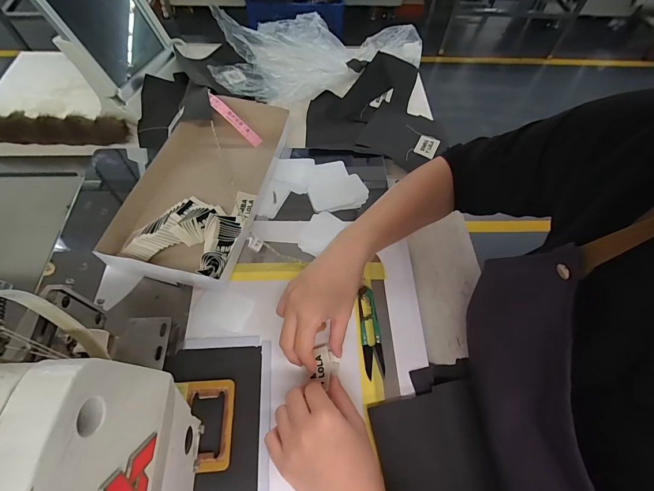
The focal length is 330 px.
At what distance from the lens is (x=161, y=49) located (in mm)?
563

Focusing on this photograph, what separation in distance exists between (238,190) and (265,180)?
1.73 inches

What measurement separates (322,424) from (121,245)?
0.333 m

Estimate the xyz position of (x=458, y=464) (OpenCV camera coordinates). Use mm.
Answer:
(142, 236, 354)

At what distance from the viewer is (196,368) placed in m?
0.356

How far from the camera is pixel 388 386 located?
0.360m

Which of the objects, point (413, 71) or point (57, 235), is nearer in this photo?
point (57, 235)

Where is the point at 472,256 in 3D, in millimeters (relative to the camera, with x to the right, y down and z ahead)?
(216, 16, 486)

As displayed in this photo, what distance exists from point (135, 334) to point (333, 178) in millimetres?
330

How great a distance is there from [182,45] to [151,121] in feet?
0.625

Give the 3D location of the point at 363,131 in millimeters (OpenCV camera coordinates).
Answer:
(63, -199, 573)

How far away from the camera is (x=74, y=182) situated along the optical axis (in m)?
0.489

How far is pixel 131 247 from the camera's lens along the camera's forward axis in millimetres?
414

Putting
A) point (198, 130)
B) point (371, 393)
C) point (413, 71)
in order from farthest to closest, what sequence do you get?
point (413, 71)
point (198, 130)
point (371, 393)

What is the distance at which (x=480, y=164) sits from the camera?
34.3cm

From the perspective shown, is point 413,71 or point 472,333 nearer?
point 472,333

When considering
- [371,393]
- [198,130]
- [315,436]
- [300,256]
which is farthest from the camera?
[198,130]

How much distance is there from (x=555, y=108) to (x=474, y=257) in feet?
7.876

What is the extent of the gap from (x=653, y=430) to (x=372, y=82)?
605mm

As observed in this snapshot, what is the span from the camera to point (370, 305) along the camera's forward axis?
40.2cm

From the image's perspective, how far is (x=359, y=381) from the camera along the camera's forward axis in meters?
0.363

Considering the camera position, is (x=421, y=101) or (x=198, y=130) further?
(x=421, y=101)

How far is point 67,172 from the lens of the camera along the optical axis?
49.7cm
